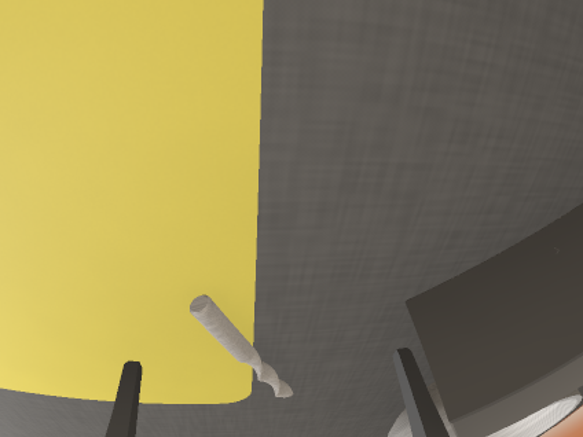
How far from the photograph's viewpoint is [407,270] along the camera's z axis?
110mm

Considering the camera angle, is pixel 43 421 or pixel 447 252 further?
pixel 43 421

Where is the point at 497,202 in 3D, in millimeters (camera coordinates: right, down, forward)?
(57, -4, 98)

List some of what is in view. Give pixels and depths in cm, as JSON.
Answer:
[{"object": "block", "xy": [560, 301], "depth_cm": 9.2}]

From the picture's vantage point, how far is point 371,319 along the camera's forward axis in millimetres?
124

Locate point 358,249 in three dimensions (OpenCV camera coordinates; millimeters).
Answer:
(17, 8, 101)

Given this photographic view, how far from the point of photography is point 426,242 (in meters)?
0.103

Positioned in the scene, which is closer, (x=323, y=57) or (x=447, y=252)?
(x=323, y=57)

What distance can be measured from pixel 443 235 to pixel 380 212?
0.077ft

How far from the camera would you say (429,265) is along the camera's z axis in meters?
0.110

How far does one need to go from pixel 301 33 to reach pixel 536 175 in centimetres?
7.6

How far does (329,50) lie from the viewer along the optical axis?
0.217 feet

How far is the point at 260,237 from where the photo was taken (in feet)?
0.305

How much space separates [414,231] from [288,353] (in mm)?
63

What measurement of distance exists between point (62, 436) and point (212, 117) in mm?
220

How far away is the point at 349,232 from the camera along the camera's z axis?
0.096 m

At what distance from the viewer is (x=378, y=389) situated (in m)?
0.165

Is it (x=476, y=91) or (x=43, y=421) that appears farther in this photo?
(x=43, y=421)
